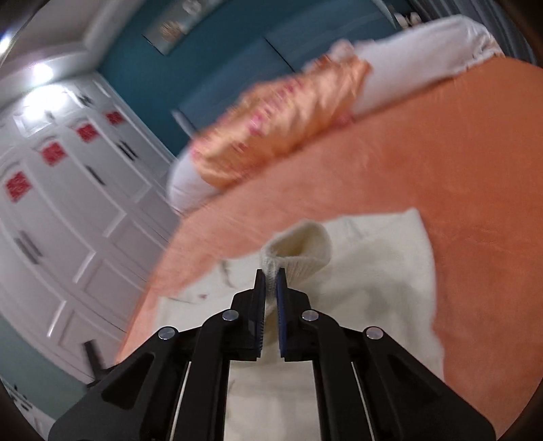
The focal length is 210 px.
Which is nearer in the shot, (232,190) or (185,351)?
(185,351)

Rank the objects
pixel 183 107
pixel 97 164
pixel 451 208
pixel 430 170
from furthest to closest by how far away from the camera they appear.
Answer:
pixel 183 107 → pixel 97 164 → pixel 430 170 → pixel 451 208

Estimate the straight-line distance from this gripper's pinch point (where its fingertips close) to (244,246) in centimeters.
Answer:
31.3

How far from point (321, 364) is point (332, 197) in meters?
0.325

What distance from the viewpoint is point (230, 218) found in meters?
0.603

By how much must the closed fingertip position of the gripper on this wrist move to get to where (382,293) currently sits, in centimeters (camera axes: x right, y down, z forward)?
(10.3, 3.1, 3.7)

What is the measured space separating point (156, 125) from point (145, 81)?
1.556 feet

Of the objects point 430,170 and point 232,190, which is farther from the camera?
point 232,190

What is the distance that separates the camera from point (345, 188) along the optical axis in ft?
1.129

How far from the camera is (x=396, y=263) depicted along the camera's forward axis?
0.174 m

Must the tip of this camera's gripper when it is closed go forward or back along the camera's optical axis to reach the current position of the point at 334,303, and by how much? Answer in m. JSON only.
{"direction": "forward", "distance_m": 0.070}

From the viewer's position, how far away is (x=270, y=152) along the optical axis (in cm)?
68.7

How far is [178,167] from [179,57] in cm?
120.5

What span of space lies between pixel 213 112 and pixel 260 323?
1721mm

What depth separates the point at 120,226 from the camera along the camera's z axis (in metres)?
1.215

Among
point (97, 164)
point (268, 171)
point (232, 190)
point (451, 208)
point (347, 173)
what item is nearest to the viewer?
point (451, 208)

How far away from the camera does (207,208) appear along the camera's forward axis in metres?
0.869

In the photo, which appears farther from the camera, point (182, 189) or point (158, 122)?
point (158, 122)

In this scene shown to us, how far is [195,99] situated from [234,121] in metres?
1.078

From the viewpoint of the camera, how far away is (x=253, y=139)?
2.183 feet

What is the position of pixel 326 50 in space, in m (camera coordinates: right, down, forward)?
(0.373, -1.138, 1.018)

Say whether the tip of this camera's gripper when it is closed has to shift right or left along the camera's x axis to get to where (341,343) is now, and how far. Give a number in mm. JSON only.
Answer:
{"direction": "right", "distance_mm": 23}

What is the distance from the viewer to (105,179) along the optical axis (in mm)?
1189

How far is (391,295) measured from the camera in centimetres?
15.9

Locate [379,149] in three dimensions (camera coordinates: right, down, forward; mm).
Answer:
(211, -138, 352)

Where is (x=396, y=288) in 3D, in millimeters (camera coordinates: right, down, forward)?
(114, 62, 159)
